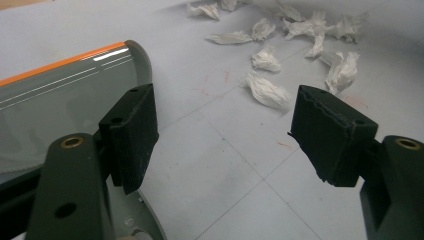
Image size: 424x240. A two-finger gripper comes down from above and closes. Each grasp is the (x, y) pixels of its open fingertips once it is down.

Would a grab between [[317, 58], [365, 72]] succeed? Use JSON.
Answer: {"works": true}

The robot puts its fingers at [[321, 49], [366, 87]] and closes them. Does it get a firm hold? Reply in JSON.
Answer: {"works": false, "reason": "slips"}

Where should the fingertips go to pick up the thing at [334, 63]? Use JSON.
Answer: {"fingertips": [[321, 63], [363, 71]]}

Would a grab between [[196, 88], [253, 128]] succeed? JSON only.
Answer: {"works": false, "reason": "misses"}

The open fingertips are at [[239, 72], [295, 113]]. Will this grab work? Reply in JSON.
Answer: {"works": true}

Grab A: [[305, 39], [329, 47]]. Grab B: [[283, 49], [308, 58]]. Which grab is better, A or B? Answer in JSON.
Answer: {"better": "A", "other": "misses"}

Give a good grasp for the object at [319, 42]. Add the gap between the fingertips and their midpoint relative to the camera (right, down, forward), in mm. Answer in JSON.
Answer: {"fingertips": [[306, 38], [329, 45]], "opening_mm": 34, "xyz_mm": [151, -112, 309]}

